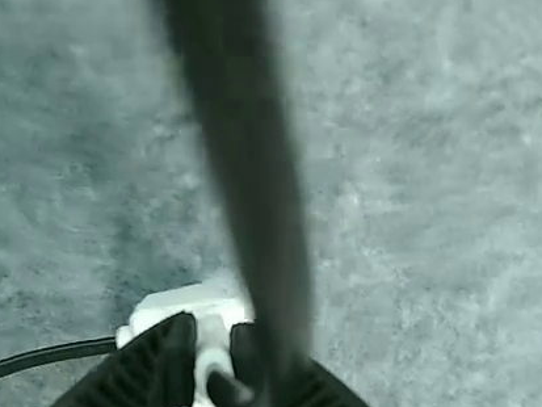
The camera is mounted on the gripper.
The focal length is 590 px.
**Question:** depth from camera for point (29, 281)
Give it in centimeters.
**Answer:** 19.7 centimetres

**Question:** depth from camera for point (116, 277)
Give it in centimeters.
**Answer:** 19.4 centimetres

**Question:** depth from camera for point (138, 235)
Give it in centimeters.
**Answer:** 19.0 centimetres

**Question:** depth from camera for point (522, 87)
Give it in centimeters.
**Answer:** 17.2 centimetres

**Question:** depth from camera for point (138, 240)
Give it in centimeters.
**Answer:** 19.0 centimetres

